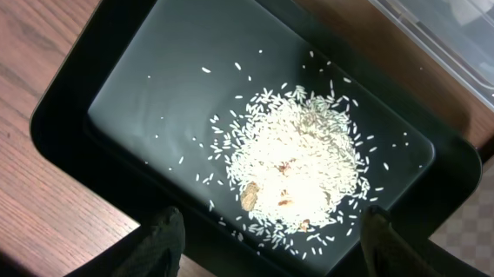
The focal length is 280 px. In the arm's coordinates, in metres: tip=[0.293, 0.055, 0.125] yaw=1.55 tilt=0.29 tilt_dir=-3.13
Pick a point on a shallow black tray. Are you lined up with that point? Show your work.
Shallow black tray: pixel (67, 121)
Where the gripper would land: (269, 137)
Offset right in the picture ≈ -0.157 m
Offset up in the picture ≈ 0.012 m
Picture right, in the arm's axes = (cos(yaw), sin(yaw)) = (cos(1.55), sin(1.55)) = (0.021, 1.000)
Picture up, in the arm's axes = (-sin(yaw), cos(yaw)) = (-1.000, 0.021)
Move = offset right · picture right + offset up · picture up = -0.157 · (0.021, 1.000) + 0.012 · (-1.000, 0.021) = (-0.015, -0.157) m
Goal = tip + move = (0.293, 0.055) + (-0.015, -0.157) = (0.278, -0.102) m
Length of the move = √((-0.015)² + (-0.157)²) = 0.158 m
Lined up (within 0.02 m)? 0.158 ≥ 0.02, so no
